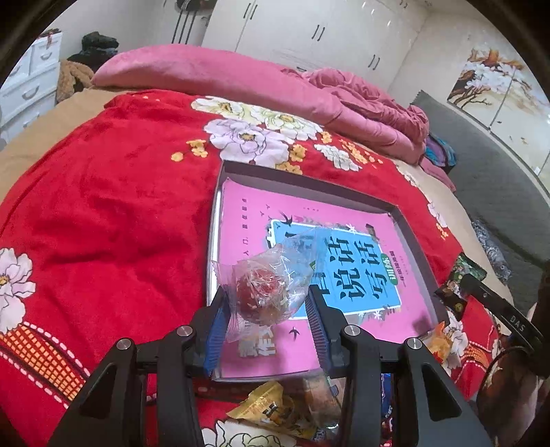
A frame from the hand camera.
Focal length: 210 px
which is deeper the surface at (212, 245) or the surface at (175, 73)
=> The surface at (175, 73) sits farther back.
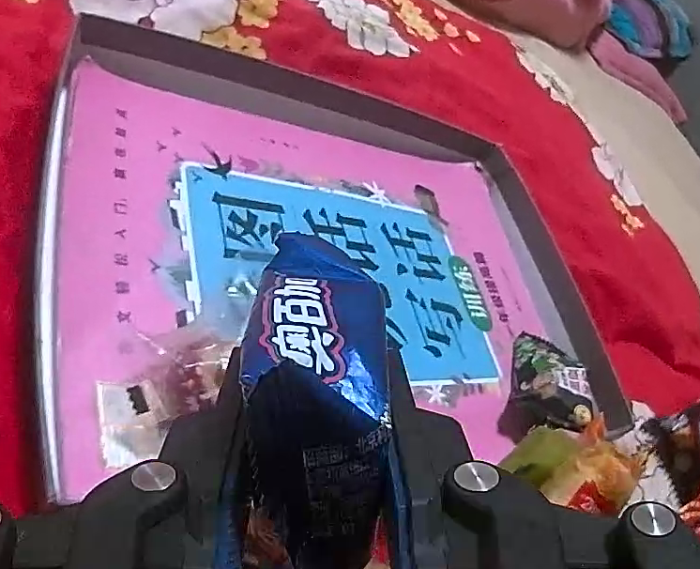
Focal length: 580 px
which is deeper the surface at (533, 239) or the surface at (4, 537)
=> The surface at (533, 239) sits farther back.
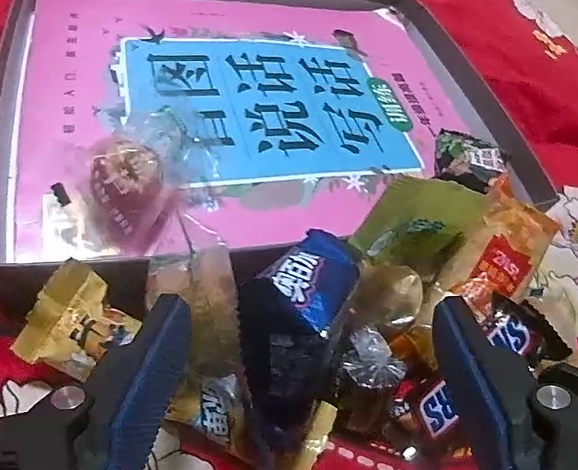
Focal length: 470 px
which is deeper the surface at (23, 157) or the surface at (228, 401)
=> The surface at (23, 157) sits farther back.
